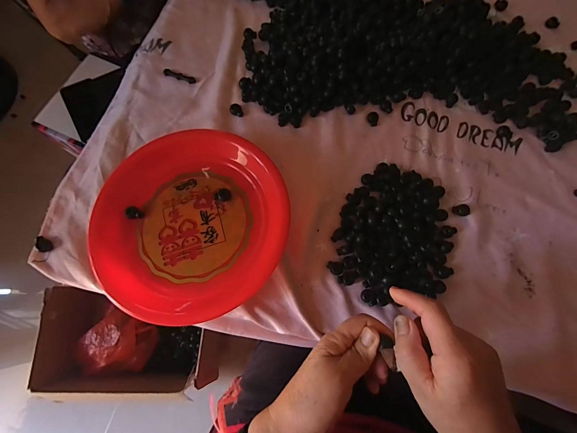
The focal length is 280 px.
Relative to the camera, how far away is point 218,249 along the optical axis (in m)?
0.379

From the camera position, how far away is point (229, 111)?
0.460 m

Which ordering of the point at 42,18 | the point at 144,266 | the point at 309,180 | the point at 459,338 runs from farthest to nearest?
1. the point at 42,18
2. the point at 309,180
3. the point at 144,266
4. the point at 459,338

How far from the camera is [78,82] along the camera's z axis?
63.1cm

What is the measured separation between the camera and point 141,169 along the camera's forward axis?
0.396m

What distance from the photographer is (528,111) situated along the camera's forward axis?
455 mm

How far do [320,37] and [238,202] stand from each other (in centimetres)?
29.9

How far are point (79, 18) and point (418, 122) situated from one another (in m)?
0.663

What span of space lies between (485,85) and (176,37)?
21.03 inches

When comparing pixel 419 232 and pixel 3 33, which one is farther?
pixel 3 33

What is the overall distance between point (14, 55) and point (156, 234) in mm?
1299

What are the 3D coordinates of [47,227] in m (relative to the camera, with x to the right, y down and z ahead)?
(-0.335, 0.015, 0.395)

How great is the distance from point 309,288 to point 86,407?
0.794m

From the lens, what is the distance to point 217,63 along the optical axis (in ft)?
1.585

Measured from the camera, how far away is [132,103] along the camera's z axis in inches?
18.13

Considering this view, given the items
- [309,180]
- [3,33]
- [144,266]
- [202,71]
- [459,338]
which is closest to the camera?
[459,338]

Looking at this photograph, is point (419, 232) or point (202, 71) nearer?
point (419, 232)

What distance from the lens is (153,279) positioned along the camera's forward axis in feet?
1.216

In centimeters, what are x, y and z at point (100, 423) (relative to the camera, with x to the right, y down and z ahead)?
(-49.9, 54.9, 75.6)

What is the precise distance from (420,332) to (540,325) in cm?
25.4

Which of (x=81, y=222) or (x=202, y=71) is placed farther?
(x=202, y=71)

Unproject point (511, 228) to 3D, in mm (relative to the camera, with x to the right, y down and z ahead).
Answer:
(328, 18, 418)

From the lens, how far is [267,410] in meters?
0.259
